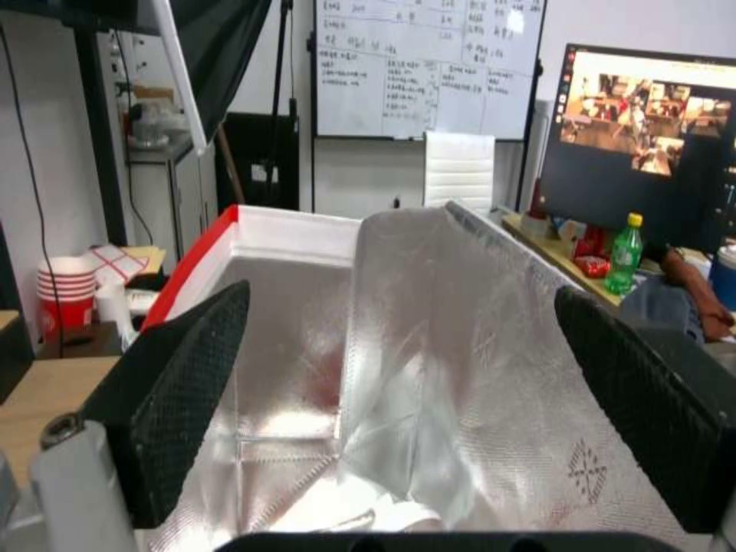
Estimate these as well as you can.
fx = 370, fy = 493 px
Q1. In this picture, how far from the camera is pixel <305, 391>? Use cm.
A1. 35.6 cm

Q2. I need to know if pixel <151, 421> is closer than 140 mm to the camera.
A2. yes

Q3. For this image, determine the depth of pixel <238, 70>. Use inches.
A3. 42.6 in

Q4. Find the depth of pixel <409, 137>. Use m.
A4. 2.458 m

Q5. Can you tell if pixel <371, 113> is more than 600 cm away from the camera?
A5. no

